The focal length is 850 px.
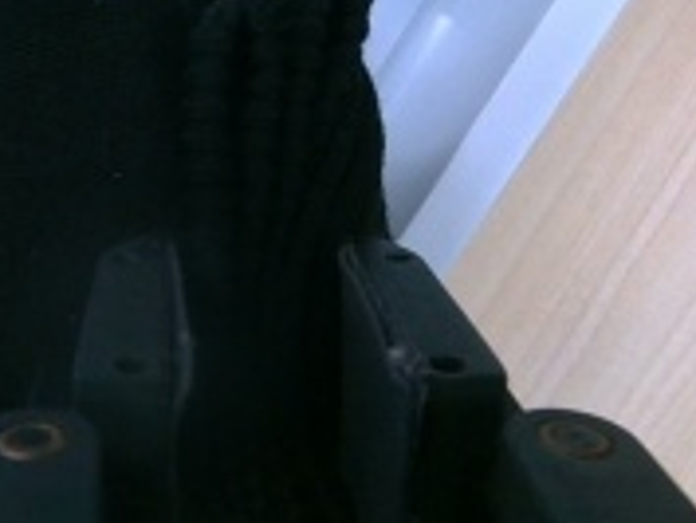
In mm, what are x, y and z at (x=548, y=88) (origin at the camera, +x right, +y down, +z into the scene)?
(28, -25, 132)

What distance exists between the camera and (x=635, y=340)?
23.1 cm

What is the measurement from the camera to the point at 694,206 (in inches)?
9.09

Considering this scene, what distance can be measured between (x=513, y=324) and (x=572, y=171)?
4.0 cm

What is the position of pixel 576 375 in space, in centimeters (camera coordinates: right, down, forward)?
(5.5, 2.8, 22.8)

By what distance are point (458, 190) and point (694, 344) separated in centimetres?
12.9

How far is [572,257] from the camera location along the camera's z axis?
224 millimetres

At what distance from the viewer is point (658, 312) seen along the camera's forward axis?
232 millimetres

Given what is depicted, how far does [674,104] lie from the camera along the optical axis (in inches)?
8.92

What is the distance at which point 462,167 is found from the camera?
130mm

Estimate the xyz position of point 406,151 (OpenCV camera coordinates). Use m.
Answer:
(0.009, -0.019, 0.151)

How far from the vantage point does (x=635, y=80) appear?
0.733ft

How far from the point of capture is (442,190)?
12.7 cm

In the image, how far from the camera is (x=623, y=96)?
0.223 meters
